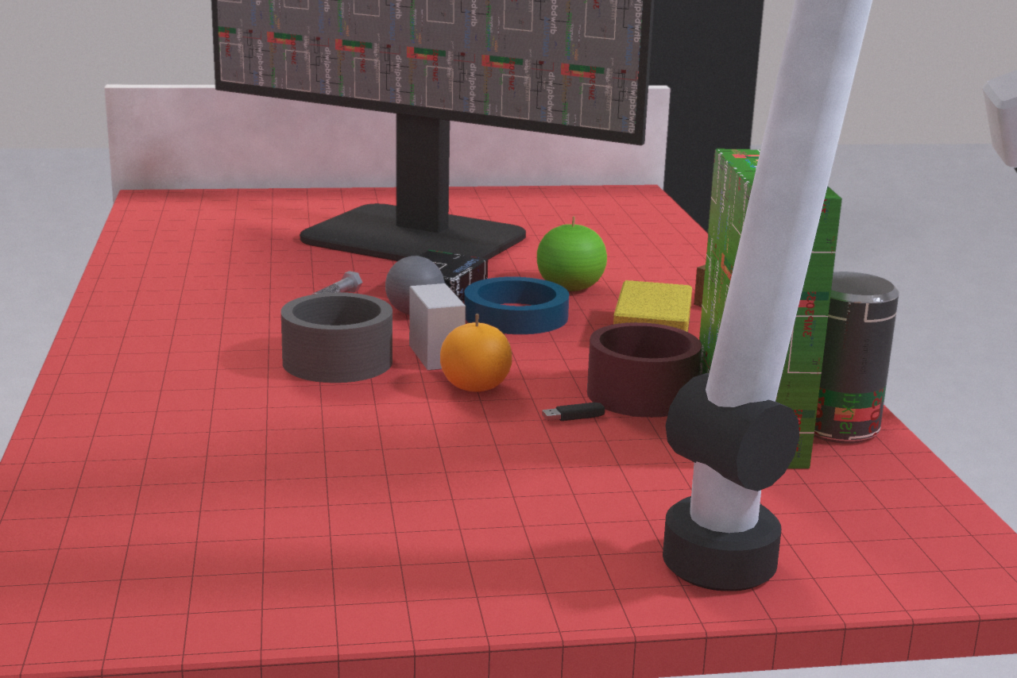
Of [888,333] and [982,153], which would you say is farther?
[982,153]

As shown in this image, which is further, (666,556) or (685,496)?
(685,496)

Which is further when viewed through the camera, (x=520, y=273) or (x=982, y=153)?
(x=982, y=153)

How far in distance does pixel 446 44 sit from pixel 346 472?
2.038ft

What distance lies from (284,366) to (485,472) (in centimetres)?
25.8

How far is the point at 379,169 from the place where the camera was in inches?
69.59

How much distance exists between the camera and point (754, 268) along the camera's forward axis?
2.636 ft

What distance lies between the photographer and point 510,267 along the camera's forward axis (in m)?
1.457

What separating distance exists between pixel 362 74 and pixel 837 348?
69.6 centimetres

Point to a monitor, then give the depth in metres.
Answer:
(438, 83), 1.468 metres

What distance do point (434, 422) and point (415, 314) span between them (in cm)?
15.2

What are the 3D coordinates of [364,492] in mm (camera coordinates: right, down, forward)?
(-102, 108, 958)

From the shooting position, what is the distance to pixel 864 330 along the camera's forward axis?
3.354 ft

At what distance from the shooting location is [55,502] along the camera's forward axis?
930 mm

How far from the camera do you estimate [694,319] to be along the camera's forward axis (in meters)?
1.319

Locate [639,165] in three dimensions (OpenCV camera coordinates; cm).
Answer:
(17.6, -23.2, 182.0)

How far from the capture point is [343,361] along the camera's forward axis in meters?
1.138

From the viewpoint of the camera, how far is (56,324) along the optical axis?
366.5 centimetres
